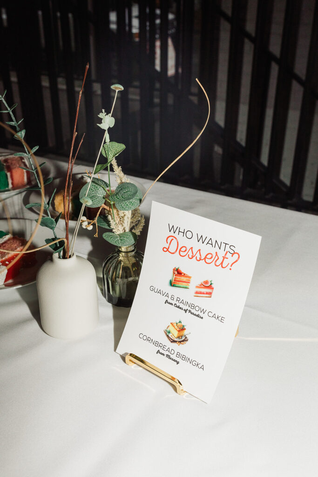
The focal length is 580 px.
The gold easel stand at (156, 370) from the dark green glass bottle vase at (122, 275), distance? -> About 135 millimeters apart.
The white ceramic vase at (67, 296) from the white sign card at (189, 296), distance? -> About 137 millimeters apart.
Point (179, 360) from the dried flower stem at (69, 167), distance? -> About 241 millimeters apart.
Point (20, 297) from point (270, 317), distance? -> About 329 millimeters apart.
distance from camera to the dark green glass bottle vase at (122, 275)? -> 731 millimeters.
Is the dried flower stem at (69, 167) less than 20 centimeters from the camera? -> no
